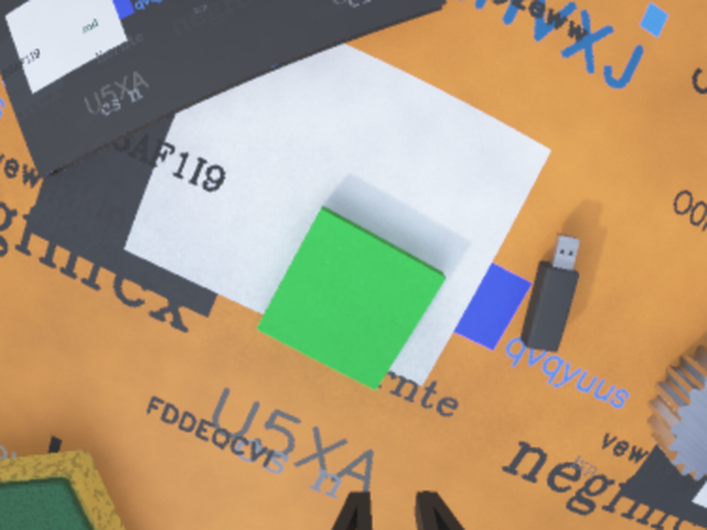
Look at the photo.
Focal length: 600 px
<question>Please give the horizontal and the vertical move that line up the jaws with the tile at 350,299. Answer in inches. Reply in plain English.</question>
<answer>In its own frame, the gripper should go toward the tile at 350,299 by 0.3 inches to the left and 0.2 inches up.</answer>
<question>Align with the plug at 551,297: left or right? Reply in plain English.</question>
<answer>With the gripper as reference, the plug at 551,297 sits to the right.</answer>
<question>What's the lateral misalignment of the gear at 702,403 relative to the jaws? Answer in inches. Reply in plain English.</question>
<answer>Centering the tool tip on the gear at 702,403 calls for a sideways translation of 5.3 inches to the right.</answer>
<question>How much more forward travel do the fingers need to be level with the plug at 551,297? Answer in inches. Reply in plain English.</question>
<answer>The along-axis distance from the fingertips to the plug at 551,297 works out to 4.2 inches.</answer>
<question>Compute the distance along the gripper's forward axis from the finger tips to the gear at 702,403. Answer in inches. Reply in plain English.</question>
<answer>To be level with the gear at 702,403, the gripper must still advance 3.6 inches.</answer>
